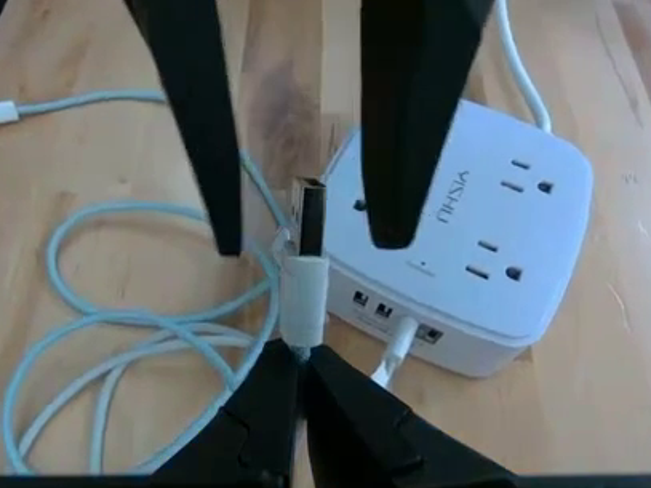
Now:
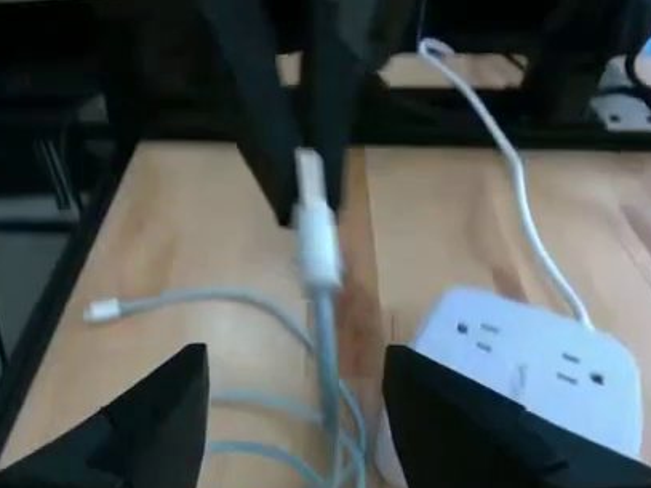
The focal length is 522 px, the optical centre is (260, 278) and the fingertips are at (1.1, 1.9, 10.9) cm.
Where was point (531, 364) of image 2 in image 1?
[475, 170]
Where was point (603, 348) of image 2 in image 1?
[560, 155]
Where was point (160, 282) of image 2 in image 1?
[70, 83]
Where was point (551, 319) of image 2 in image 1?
[507, 123]
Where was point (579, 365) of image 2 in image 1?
[529, 173]
